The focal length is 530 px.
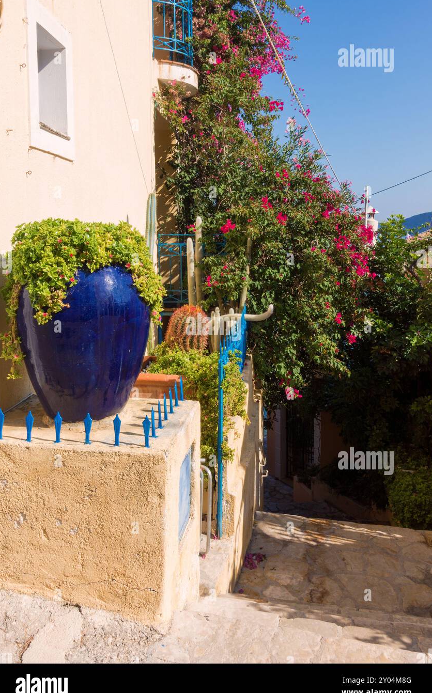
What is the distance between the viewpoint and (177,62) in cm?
858

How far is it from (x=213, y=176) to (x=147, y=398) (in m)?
5.59

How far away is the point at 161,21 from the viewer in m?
9.42

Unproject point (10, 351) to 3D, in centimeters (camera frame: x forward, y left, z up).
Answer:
(285, 111, -3)

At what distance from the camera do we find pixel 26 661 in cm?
231

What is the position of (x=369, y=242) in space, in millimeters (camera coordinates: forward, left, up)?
(8551, -2476, 1682)

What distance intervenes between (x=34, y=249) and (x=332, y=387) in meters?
8.40

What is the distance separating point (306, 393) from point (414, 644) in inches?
305

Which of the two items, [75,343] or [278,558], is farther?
[278,558]

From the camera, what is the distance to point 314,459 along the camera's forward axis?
14.1m

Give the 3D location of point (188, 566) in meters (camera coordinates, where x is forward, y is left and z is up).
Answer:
(3.19, 0.17, -1.34)

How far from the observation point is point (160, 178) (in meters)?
9.51

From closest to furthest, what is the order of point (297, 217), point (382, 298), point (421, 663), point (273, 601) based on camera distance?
1. point (421, 663)
2. point (273, 601)
3. point (297, 217)
4. point (382, 298)

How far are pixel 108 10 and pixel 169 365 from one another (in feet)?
12.6

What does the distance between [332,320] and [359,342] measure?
4.75ft

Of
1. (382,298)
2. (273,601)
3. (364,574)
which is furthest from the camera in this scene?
(382,298)

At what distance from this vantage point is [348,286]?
831cm

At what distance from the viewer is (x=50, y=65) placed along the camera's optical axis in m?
4.30

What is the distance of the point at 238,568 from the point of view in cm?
535

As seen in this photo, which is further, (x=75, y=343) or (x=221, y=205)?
(x=221, y=205)

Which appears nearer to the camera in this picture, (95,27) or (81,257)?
(81,257)

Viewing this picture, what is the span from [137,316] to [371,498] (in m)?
8.16

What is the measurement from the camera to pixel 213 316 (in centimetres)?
621
